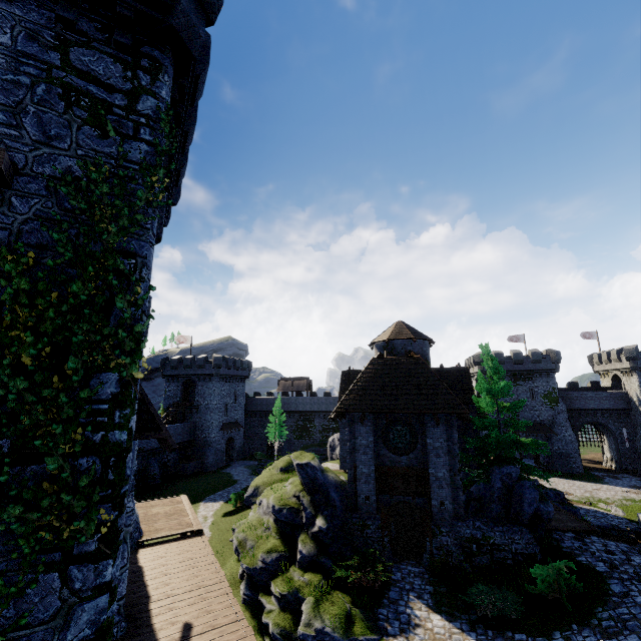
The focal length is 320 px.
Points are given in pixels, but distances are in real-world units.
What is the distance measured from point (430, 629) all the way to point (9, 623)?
1377 cm

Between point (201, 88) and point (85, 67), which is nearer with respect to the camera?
point (85, 67)

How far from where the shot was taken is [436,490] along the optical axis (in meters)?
16.5

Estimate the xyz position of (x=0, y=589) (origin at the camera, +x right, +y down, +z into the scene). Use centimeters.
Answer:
(-473, 398, 474)

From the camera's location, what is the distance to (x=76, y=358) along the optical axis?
573cm

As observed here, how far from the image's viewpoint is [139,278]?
6.49 meters

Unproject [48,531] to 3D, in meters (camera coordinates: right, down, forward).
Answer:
(-4.34, 3.37, 5.12)

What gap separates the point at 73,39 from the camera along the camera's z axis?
266 inches

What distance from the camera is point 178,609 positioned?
8500mm

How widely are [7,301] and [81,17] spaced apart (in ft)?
21.3

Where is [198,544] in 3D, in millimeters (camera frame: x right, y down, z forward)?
(-4604, 8469, 12125)

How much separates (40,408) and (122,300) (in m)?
2.19

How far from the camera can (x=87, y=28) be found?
6.94 meters

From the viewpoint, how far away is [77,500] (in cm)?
528

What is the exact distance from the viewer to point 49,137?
6199mm

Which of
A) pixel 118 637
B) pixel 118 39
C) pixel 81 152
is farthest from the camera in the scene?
pixel 118 637

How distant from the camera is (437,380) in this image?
60.0 feet

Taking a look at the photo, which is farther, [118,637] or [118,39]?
[118,637]

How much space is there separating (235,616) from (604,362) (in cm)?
6449

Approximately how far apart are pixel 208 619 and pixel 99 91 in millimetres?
12633

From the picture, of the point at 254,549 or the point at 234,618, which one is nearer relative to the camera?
the point at 234,618

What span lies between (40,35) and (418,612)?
21.2m

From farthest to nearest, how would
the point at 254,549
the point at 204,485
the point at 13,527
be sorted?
the point at 204,485, the point at 254,549, the point at 13,527
